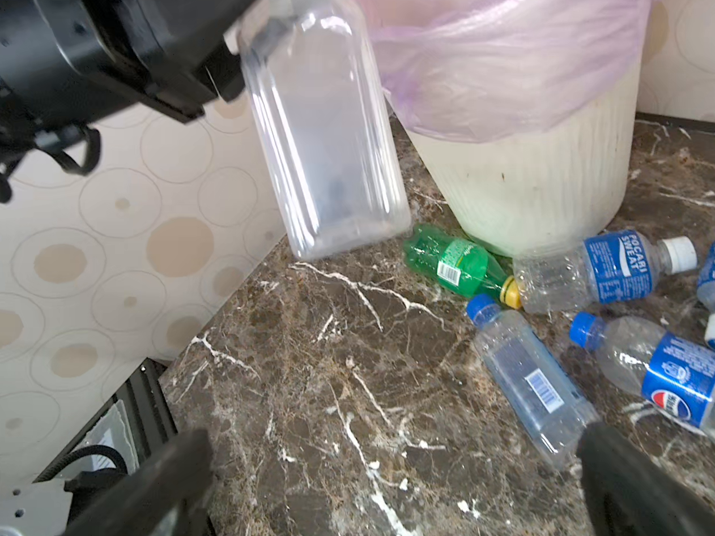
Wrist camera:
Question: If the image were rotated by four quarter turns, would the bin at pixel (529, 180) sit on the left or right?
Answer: Right.

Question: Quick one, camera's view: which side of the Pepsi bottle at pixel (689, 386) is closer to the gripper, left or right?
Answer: Left.

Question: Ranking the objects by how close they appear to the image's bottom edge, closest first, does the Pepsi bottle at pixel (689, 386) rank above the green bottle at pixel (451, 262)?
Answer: Yes.

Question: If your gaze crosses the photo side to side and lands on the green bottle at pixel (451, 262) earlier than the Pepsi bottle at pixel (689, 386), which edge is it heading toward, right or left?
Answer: Right.

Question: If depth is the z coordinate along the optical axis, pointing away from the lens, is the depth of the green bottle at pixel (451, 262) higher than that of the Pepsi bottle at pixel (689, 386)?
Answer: Yes.

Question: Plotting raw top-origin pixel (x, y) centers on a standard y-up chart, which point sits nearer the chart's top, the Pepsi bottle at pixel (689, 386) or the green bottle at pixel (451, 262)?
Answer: The Pepsi bottle.

